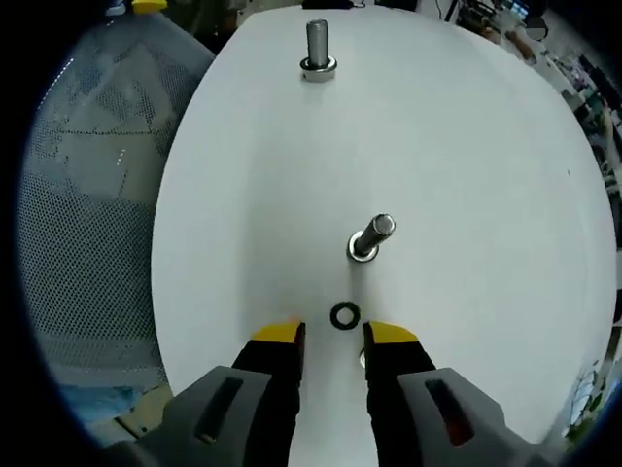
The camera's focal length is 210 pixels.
What gripper opening do I need for the black washer at x=343, y=314? Reply in plain English. Answer: Width-wise, the black washer at x=343, y=314 comes in at 2.1 cm.
What distance is the white table at x=466, y=195 from the camera at? Reply in plain English. Answer: The distance from the camera to the white table at x=466, y=195 is 15.0 cm.
How far back from the lens is the black washer at x=343, y=314? Reply in plain English. Answer: The picture puts the black washer at x=343, y=314 at a depth of 13.1 cm.
